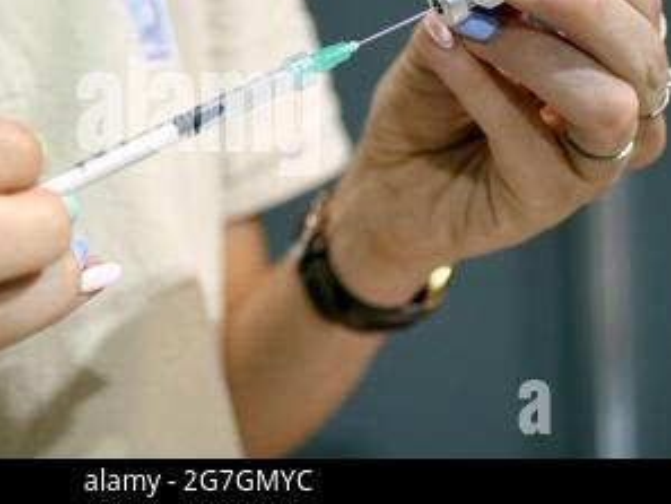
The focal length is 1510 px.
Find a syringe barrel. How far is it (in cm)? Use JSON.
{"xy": [175, 129], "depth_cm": 44.0}
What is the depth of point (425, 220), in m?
0.509
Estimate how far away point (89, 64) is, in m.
0.526
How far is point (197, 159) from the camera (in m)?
0.578
